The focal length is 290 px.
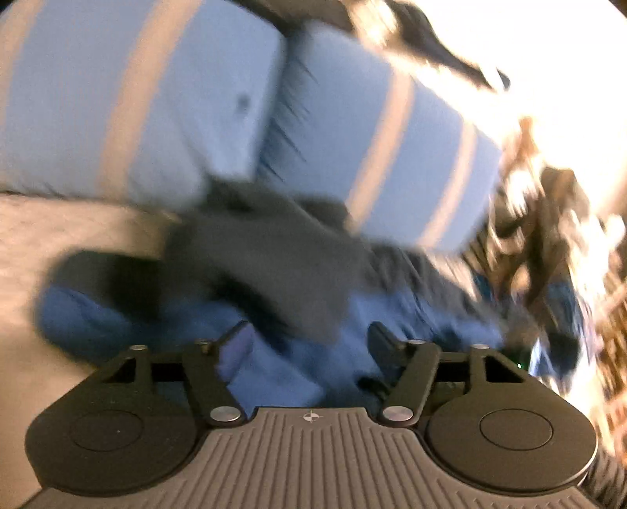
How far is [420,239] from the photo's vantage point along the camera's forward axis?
0.617 meters

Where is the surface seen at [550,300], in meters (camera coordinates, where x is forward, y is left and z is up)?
(0.591, -0.652, -0.102)

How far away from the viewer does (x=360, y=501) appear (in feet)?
0.120

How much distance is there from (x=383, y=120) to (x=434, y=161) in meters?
0.156

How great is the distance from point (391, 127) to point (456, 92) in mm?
321

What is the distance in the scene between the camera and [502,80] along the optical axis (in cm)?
56.4

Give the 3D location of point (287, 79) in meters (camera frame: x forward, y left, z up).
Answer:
(0.363, 0.034, 0.267)

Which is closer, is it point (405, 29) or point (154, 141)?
point (154, 141)

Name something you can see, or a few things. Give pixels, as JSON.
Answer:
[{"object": "dark sleeve", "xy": [274, 266]}]

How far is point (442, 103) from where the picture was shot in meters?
0.484

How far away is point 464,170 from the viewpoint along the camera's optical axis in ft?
1.862

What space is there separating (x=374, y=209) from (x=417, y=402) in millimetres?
490

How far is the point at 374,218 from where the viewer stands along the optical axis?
0.538 metres

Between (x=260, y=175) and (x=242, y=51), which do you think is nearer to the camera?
(x=242, y=51)

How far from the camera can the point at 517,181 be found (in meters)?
0.656

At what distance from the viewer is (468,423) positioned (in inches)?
2.05

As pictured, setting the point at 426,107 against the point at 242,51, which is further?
the point at 426,107

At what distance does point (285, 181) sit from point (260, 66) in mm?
183
